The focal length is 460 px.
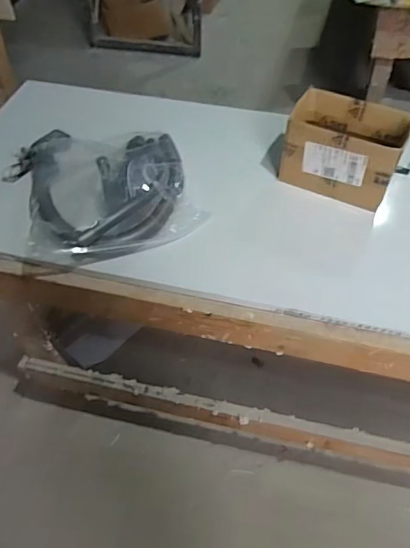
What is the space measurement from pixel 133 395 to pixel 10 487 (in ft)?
2.024

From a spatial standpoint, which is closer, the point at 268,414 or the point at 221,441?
the point at 268,414

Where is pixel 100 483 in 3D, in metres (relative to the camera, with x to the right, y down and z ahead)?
(-0.329, 0.659, 1.423)

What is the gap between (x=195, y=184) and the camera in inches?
39.64

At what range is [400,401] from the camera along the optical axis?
1.550 metres

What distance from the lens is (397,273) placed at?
0.972 meters

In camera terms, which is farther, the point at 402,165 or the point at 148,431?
the point at 148,431

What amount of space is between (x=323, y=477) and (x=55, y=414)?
2.856ft

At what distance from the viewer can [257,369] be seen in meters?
1.607

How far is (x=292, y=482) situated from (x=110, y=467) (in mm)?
570

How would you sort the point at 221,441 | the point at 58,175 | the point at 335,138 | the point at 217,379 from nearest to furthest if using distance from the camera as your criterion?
the point at 335,138
the point at 58,175
the point at 221,441
the point at 217,379

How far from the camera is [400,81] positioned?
7.887 ft

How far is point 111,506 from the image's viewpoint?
1.394 meters

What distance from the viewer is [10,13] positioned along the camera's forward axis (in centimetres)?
206.1

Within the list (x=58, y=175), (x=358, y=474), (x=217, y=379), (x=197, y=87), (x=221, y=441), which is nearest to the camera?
(x=58, y=175)

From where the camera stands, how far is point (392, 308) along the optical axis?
3.193 ft

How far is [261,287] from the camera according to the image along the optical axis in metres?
0.968

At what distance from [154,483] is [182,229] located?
34.96 inches

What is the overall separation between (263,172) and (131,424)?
3.028 ft

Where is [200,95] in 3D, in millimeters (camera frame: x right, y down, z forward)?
(-23, -1026, 2644)

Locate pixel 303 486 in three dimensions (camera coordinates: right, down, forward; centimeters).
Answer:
(29.1, 62.9, 133.5)

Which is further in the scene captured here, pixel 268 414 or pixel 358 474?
pixel 358 474

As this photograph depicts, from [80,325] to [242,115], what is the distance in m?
0.861
